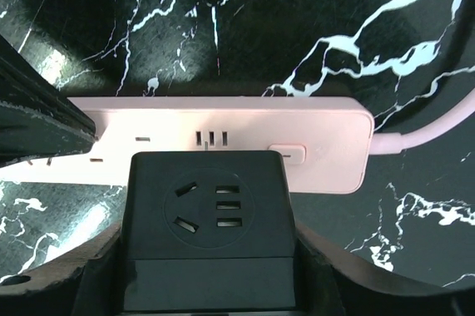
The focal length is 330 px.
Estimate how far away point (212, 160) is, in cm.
12.1
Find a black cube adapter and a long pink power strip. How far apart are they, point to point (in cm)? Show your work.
Black cube adapter: pixel (211, 266), depth ≈ 9.9 cm
Long pink power strip: pixel (320, 135), depth ≈ 15.0 cm
Difference across the image ≈ 6.8 cm
Depth difference = 15.0 − 9.9 = 5.1 cm
Total distance = √(difference across the image² + depth difference²) = √(6.8² + 5.1²) = 8.5 cm
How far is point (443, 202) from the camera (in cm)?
18.8
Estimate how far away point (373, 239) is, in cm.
20.8
